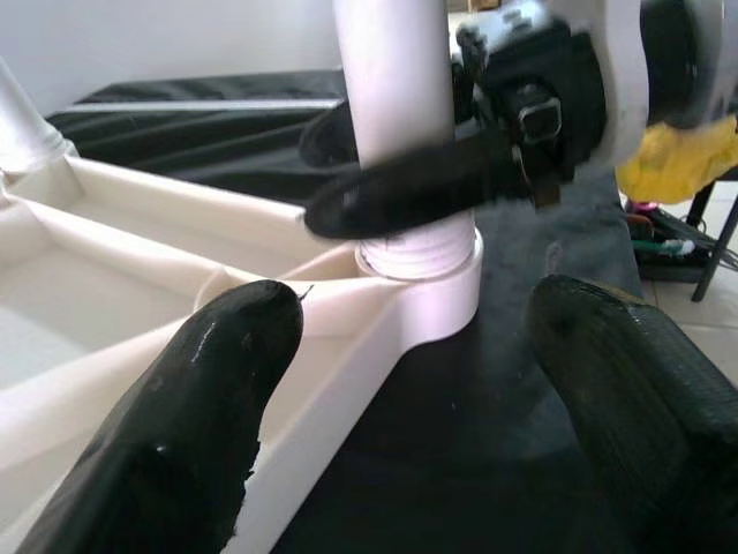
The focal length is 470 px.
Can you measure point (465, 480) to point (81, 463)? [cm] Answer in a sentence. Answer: Measured in 3D, the distance from point (465, 480) to point (81, 463) is 14.1 cm.
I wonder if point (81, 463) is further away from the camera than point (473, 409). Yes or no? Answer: no
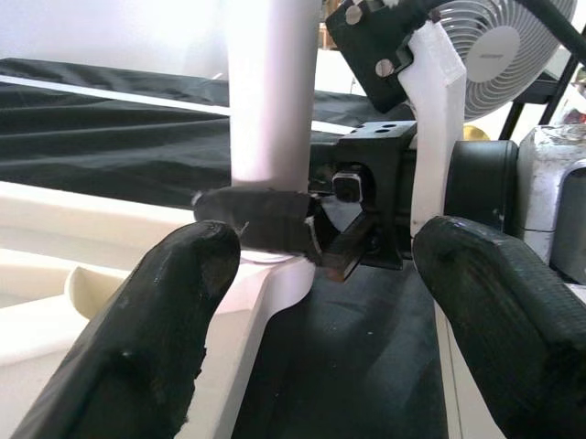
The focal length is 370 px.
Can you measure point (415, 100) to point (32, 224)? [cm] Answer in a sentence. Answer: Measured in 3D, the distance from point (415, 100) to point (32, 224) is 23.1 cm.
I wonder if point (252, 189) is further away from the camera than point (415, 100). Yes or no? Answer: yes
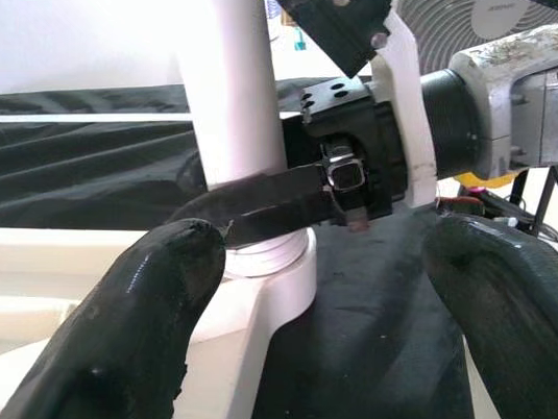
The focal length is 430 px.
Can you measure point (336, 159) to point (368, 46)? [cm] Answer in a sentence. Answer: Measured in 3D, the distance from point (336, 159) to point (368, 46) is 4.2 cm.
